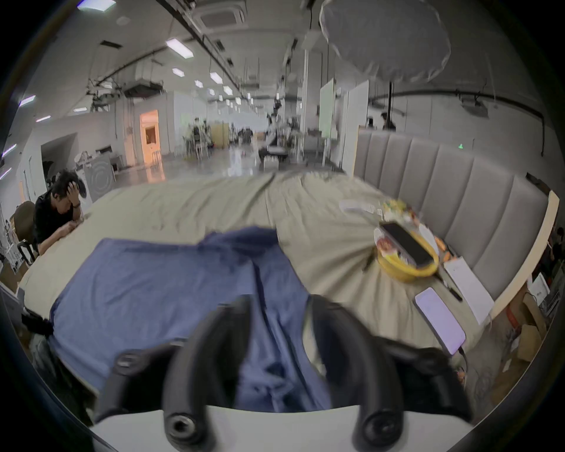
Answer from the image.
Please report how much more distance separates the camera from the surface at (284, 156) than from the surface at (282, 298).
11.3 feet
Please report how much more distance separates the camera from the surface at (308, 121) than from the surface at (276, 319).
15.5 feet
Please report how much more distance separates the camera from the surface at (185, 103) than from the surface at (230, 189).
14.5 feet
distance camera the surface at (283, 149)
12.2 feet
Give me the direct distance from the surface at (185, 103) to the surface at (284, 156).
19.1 feet
